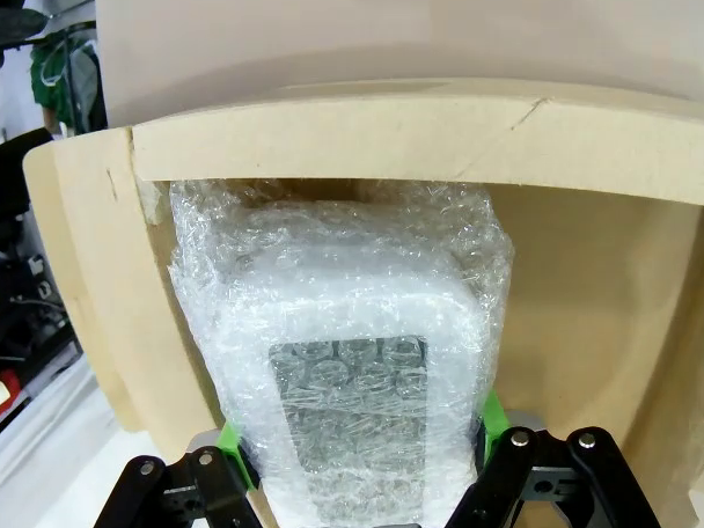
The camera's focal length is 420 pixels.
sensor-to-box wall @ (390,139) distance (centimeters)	7.2
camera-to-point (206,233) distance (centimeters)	10.6
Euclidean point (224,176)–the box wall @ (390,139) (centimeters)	3.7
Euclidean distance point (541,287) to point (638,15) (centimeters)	12.0
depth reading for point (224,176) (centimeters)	8.6
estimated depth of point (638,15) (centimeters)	10.8
